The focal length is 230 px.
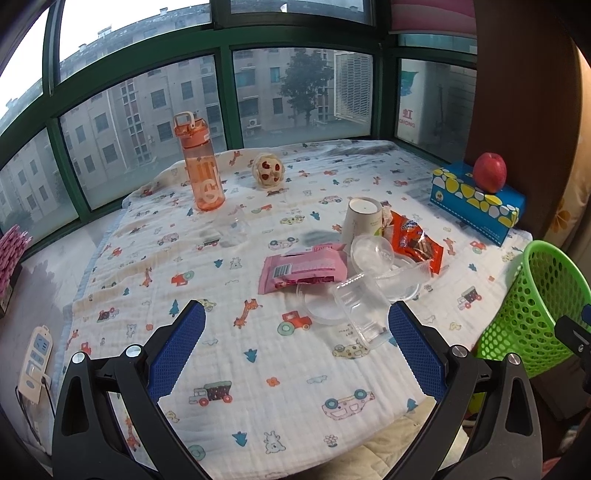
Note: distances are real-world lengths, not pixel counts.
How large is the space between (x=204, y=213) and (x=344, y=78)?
0.707 meters

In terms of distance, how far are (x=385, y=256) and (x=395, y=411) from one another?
0.211m

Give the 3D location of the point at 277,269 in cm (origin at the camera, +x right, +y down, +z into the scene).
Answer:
(-2.9, 4.5, 33.3)

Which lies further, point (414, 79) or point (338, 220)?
point (414, 79)

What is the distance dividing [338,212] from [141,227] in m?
0.487

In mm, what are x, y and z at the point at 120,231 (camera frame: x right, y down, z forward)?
(-473, -19, 475)

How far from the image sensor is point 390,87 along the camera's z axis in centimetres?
73.3

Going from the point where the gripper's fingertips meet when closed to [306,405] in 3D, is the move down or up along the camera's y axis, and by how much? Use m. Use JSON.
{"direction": "down", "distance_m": 0.142}

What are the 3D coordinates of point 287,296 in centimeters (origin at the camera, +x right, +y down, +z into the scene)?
(-1.4, 8.2, 31.7)

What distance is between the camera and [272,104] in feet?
2.191

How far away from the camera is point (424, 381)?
65mm

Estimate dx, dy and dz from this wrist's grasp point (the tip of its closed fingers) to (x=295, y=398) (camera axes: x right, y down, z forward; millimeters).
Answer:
(-2, 138, 71)

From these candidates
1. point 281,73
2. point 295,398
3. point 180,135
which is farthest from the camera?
point 281,73

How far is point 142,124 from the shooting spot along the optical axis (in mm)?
524

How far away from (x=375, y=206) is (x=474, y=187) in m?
0.264

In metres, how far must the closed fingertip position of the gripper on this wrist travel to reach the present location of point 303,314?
0.173

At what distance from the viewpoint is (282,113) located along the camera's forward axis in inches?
27.67

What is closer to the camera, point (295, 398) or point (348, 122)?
point (295, 398)

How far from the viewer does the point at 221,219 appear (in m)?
0.479

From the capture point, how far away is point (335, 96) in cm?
73.7

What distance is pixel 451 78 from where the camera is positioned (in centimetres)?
78.0

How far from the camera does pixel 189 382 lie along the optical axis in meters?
0.214

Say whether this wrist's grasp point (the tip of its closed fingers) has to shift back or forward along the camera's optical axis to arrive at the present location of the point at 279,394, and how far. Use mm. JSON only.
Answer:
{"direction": "forward", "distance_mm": 76}

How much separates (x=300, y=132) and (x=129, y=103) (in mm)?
612

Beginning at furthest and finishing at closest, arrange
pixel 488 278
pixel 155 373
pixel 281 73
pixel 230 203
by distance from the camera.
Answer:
pixel 281 73 → pixel 230 203 → pixel 488 278 → pixel 155 373

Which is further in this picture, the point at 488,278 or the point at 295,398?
the point at 488,278

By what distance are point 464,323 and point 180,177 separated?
79.3 centimetres
